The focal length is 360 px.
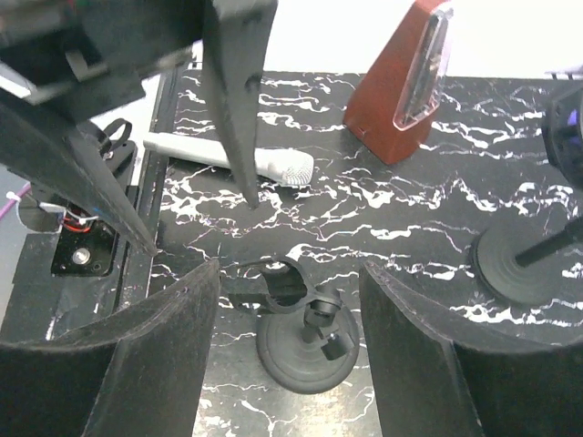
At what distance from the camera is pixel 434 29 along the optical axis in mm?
366

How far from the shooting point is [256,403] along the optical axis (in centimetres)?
37.5

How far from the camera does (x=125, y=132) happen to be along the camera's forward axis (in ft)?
1.600

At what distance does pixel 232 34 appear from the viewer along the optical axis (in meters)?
0.123

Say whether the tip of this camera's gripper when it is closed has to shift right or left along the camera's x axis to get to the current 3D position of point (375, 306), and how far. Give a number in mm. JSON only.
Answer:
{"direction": "right", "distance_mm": 29}

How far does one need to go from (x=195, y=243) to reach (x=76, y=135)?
30.3 cm

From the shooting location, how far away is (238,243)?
45.2 cm

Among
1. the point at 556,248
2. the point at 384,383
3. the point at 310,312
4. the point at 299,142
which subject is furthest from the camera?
the point at 299,142

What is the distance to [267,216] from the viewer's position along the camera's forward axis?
18.49 inches

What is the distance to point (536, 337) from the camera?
0.415 metres

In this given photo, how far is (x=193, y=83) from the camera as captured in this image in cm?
56.8

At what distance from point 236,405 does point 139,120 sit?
41.5cm

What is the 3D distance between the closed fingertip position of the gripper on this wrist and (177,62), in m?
0.120

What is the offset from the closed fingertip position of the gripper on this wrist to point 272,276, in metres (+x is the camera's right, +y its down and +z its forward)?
(-0.012, 0.019, 0.105)

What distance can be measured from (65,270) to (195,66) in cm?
37.3

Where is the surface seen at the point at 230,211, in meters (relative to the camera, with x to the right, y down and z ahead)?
(-0.080, -0.014, 0.470)

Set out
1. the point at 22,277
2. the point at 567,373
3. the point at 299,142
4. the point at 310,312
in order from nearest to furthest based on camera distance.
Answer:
the point at 567,373 → the point at 310,312 → the point at 22,277 → the point at 299,142

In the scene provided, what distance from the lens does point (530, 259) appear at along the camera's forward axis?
1.368 ft

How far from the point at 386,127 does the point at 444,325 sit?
1.398 feet

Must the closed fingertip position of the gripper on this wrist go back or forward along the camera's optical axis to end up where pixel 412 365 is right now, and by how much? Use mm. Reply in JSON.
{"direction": "back", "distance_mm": 65}

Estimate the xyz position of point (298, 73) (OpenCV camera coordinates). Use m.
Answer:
(0.010, -0.244, 0.583)

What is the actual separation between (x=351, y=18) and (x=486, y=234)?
386 millimetres

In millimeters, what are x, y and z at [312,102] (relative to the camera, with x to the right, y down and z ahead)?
(33, -187, 557)

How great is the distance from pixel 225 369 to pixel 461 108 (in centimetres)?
51.5

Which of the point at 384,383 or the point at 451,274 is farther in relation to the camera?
the point at 451,274

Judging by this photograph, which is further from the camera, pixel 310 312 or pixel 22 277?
pixel 22 277

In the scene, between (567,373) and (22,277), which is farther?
(22,277)
